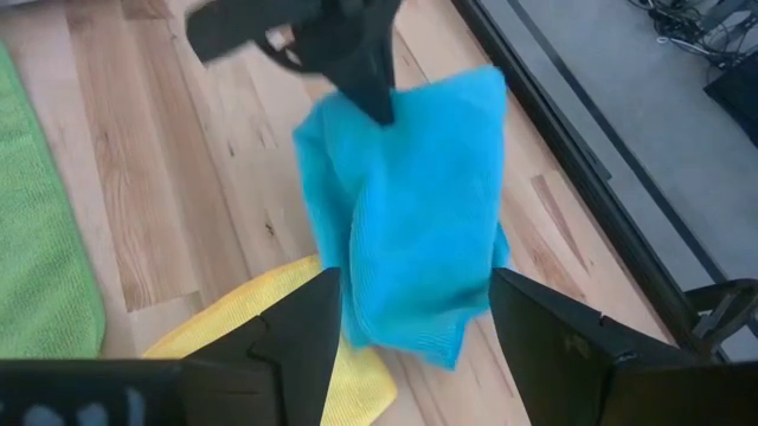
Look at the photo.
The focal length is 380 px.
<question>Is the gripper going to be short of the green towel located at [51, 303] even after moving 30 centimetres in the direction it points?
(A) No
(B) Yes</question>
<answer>(A) No</answer>
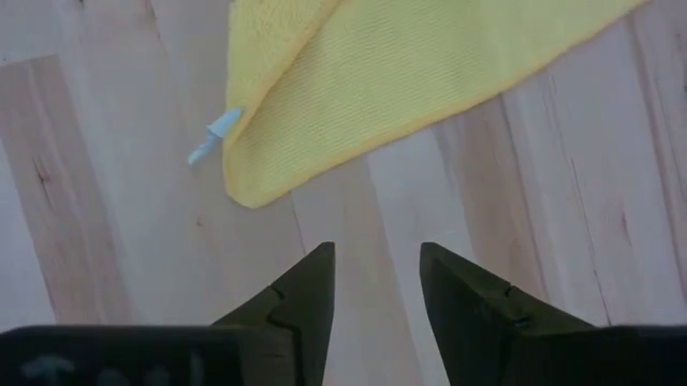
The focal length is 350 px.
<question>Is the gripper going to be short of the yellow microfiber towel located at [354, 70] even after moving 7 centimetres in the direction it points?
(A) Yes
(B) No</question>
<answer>(A) Yes</answer>
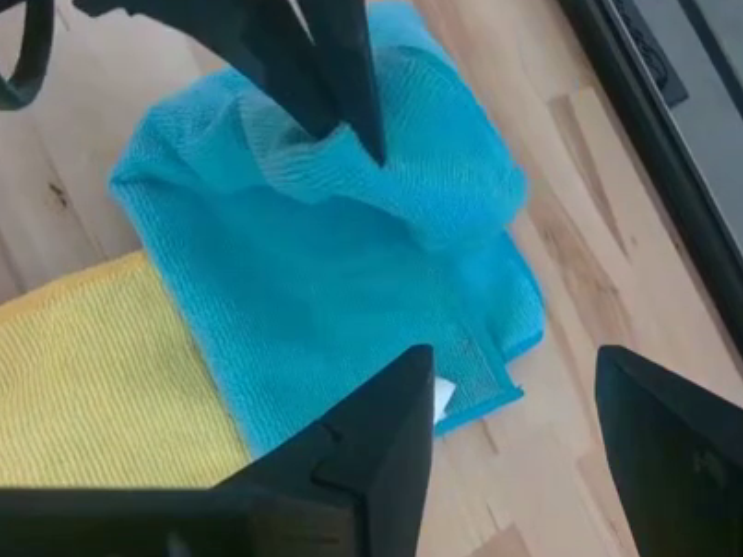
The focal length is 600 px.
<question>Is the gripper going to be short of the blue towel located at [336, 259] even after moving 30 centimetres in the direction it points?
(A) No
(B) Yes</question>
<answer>(A) No</answer>
